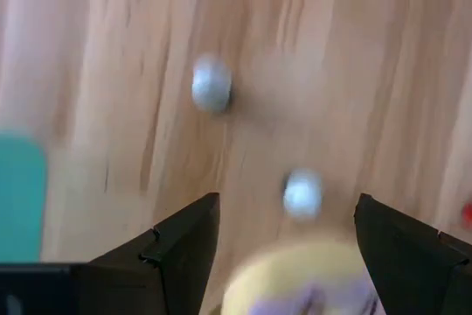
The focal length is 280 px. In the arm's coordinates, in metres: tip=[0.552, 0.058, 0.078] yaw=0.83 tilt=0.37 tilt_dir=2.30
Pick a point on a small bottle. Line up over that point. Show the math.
Small bottle: pixel (301, 192)
Where the gripper would land: (287, 201)
Offset right in the image ≈ 0.007 m
Offset up in the image ≈ 0.005 m
Image right, in the arm's axes = (cos(yaw), sin(yaw)) = (cos(0.83), sin(0.83)) = (0.675, 0.738)
Image up, in the arm's axes = (-sin(yaw), cos(yaw)) = (-0.738, 0.675)
Move = offset right × image right + offset up × image up = 0.007 × (0.675, 0.738) + 0.005 × (-0.738, 0.675) = (0.001, 0.009) m
Goal = tip + move = (0.552, 0.058) + (0.001, 0.009) = (0.553, 0.067) m
Distance to move = √(0.001² + 0.009²) = 0.009 m
Lined up to begin with (within 0.02 m)? 0.009 < 0.02, so yes
